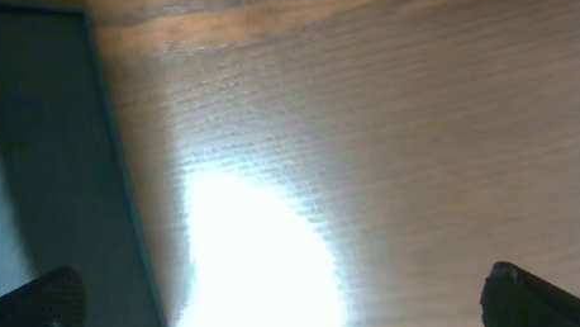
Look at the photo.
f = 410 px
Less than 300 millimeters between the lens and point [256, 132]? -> Yes
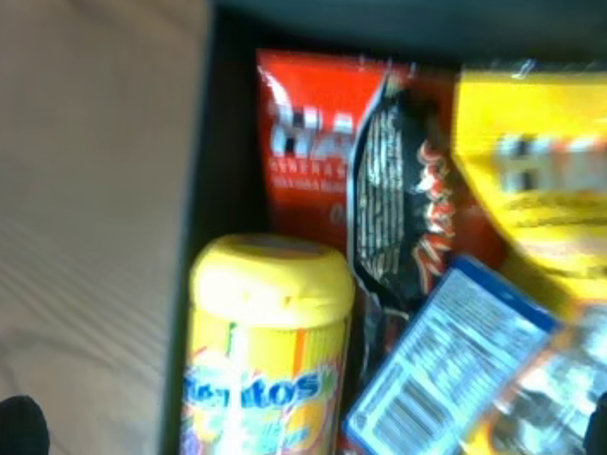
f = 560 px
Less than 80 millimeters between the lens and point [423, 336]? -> No
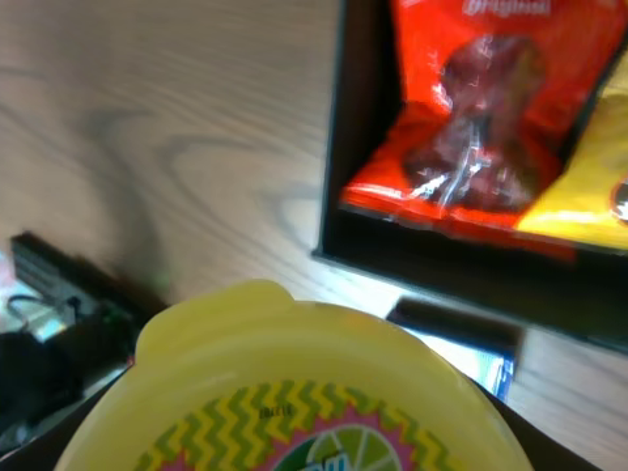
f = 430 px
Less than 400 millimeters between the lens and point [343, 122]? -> Yes
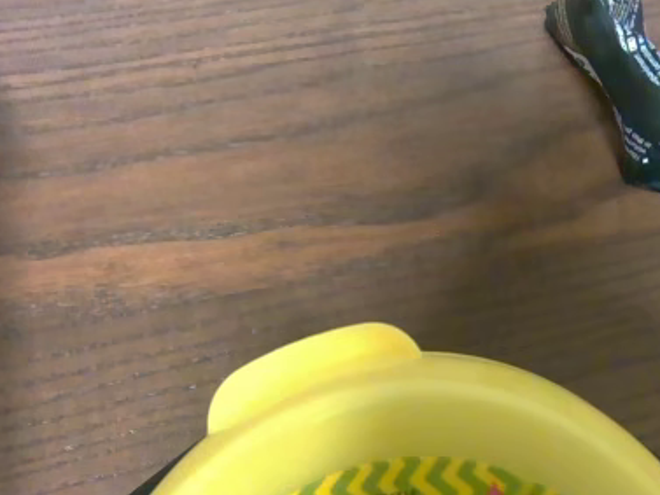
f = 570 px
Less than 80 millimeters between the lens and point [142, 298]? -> No
